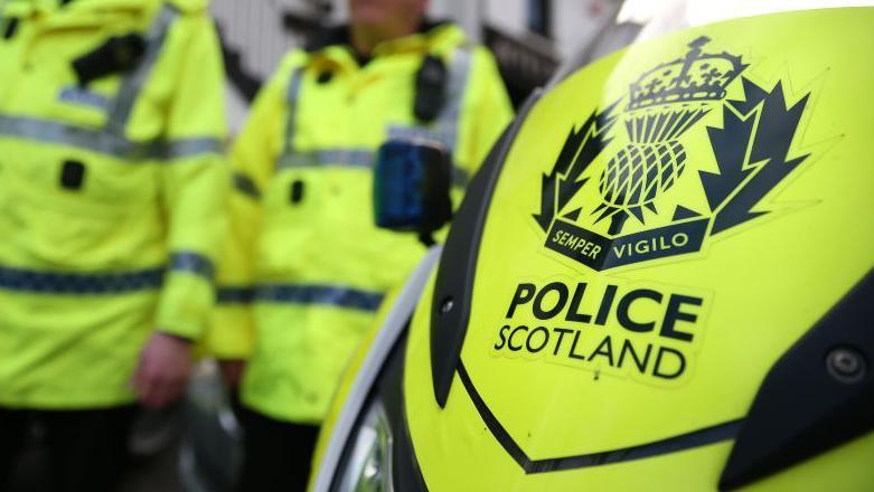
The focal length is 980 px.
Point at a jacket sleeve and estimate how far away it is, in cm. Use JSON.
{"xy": [190, 171], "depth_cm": 170.8}
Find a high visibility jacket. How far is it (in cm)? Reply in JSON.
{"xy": [332, 206], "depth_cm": 179.0}
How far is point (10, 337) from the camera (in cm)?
161.9
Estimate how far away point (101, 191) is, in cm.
165.1
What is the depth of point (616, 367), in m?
0.781
